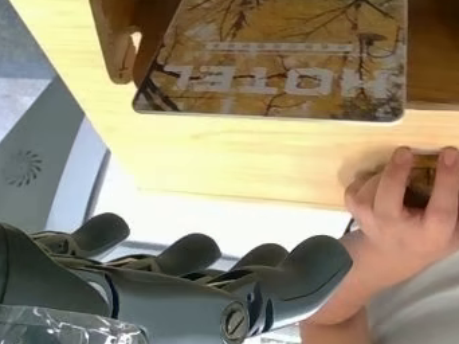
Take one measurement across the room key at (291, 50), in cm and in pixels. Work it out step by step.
Real size ≈ 5.5 cm
Opposite edges: (159, 50), (405, 50)
Size in the image = 405 - 159 = 246 px
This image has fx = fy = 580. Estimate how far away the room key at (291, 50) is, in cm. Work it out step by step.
Depth = focal length * real size / size in the image = 580 * 5.5 / 246 = 13.0 cm
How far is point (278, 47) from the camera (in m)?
0.130
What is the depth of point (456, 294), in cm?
73.6
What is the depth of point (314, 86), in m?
0.118
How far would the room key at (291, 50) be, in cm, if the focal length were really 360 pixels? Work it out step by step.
Depth = focal length * real size / size in the image = 360 * 5.5 / 246 = 8.0 cm
